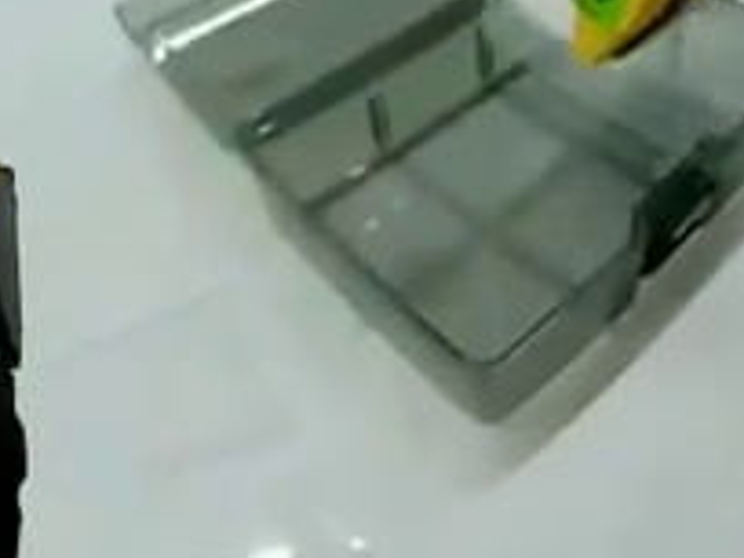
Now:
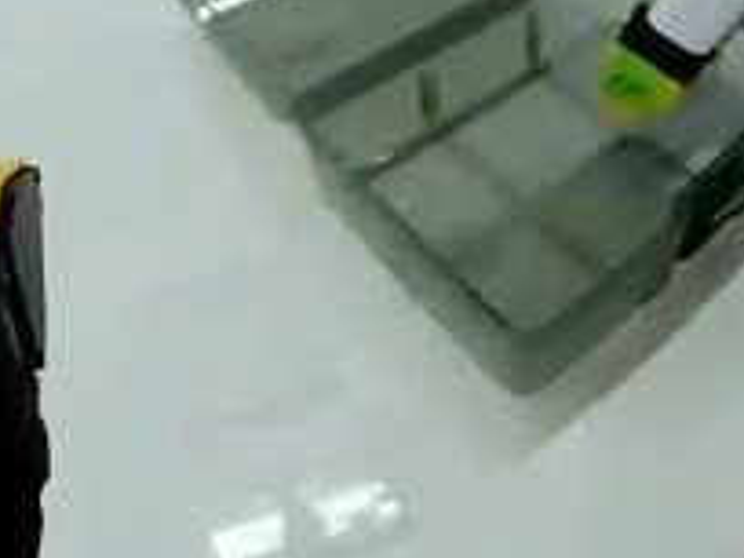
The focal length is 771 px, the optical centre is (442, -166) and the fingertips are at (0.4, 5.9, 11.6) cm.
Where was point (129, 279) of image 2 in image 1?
[86, 314]
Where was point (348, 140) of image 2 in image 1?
[296, 169]
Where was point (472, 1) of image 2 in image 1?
[420, 19]
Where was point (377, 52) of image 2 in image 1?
[324, 76]
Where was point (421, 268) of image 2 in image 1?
[374, 298]
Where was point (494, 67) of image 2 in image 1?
[445, 87]
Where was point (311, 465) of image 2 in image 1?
[273, 503]
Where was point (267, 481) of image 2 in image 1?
[230, 521]
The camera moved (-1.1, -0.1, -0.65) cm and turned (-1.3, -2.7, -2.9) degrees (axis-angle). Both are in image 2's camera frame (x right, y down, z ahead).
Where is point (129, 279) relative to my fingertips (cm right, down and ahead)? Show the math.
Same point in image 1: (86, 314)
Lens distortion: too large to triangulate
Depth ~ 21.4 cm
Right of the camera ~ -10.6 cm
Down from the camera ~ 15.1 cm
Offset = (right, down, depth) - fingertips = (-10.6, 15.1, 21.4) - (0.4, 5.9, 11.6) = (-11.0, 9.2, 9.8) cm
Is that point where the fingertips would close? no
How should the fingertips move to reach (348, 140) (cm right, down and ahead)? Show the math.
Same point in image 1: (296, 169)
Lens distortion: too large to triangulate
Depth ~ 25.5 cm
Right of the camera ~ -3.3 cm
Down from the camera ~ 10.8 cm
Offset = (right, down, depth) - fingertips = (-3.3, 10.8, 25.5) - (0.4, 5.9, 11.6) = (-3.7, 4.9, 13.9) cm
Is that point where the fingertips would close? no
